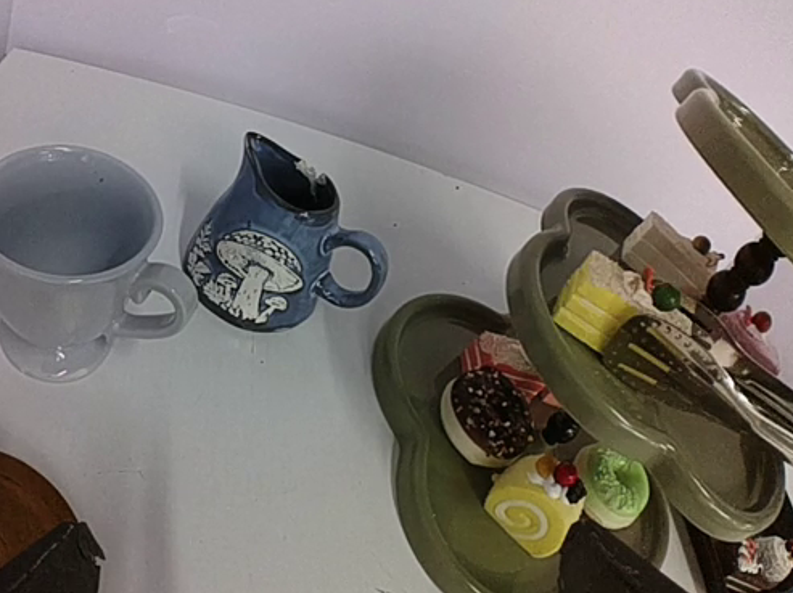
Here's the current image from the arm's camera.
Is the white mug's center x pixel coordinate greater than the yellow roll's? No.
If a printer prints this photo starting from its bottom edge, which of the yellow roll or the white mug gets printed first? The yellow roll.
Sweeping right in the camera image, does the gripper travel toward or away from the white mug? Away from.
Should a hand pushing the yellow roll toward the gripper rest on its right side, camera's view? Yes.
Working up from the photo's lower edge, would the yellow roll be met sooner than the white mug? Yes.
